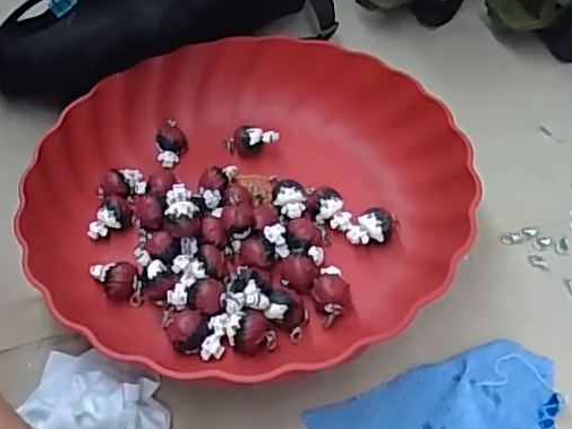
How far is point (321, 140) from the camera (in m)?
0.359
